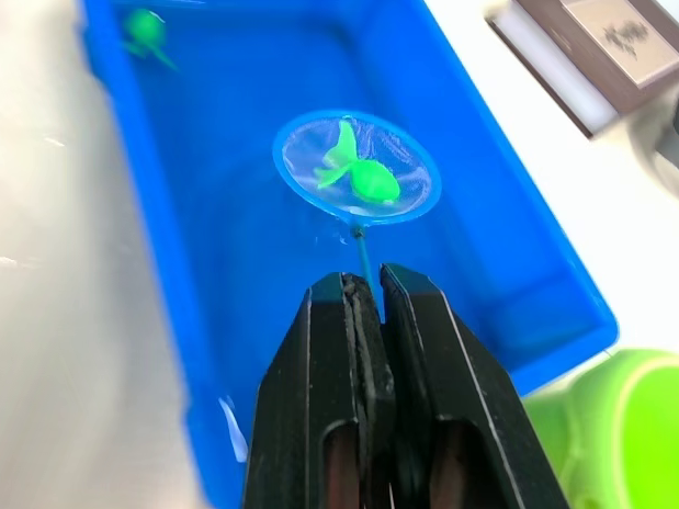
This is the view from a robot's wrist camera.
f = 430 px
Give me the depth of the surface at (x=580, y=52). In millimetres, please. 379 millimetres
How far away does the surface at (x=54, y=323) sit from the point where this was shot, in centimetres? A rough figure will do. 18 centimetres
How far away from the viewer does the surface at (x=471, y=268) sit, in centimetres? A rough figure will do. 25 centimetres
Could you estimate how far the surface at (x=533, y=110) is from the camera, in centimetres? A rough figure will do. 37 centimetres
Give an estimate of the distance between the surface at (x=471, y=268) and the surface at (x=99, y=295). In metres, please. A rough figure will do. 0.20 metres
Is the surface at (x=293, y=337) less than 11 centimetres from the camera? Yes
